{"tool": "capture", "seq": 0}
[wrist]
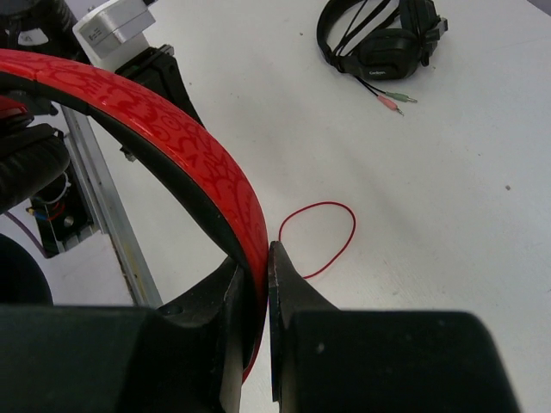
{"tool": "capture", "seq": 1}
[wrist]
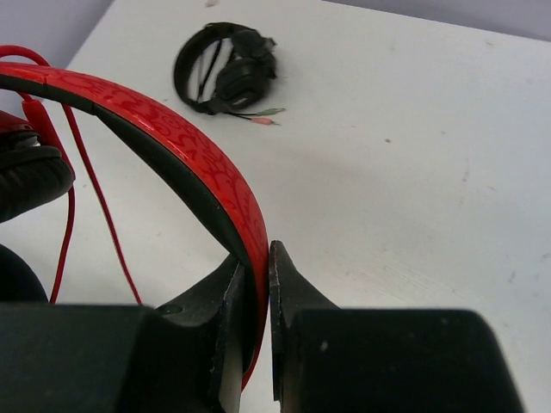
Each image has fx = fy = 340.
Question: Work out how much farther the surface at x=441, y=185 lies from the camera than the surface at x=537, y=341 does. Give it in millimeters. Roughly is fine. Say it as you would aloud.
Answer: seventy-seven millimetres

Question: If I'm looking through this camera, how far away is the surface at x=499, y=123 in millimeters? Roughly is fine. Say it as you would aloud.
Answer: four hundred forty millimetres

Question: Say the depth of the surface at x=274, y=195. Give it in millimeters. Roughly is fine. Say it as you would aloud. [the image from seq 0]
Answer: five hundred four millimetres

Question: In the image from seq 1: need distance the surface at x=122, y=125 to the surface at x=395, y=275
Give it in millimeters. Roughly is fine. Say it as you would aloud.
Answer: three hundred ninety-one millimetres

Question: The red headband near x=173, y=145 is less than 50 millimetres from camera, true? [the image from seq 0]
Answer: no

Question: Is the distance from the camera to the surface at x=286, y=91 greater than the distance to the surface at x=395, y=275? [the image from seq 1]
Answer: yes

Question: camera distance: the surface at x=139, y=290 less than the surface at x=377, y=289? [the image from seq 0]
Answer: no

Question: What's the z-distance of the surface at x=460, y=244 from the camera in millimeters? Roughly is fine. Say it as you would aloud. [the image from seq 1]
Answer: four hundred ten millimetres

